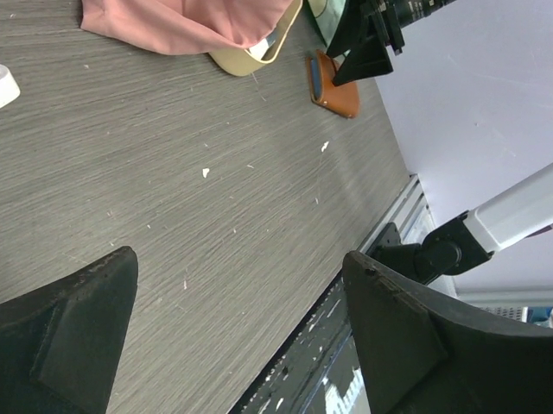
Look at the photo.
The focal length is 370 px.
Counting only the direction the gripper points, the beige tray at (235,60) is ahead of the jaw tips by 27 cm.
